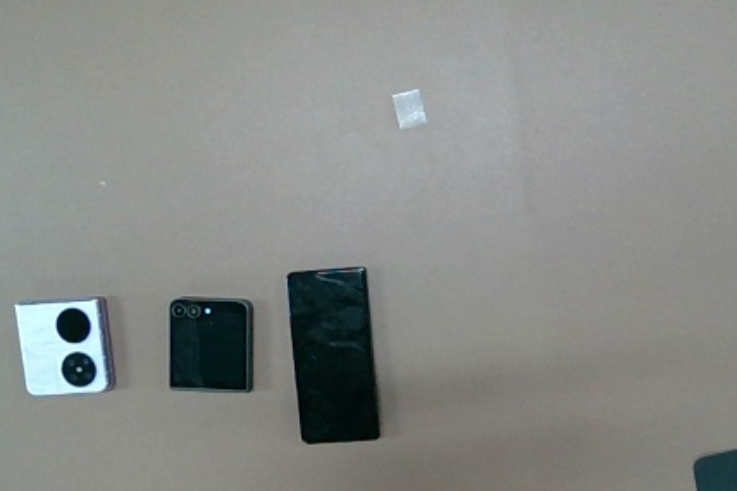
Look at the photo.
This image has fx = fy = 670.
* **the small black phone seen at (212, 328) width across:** 7.3 centimeters
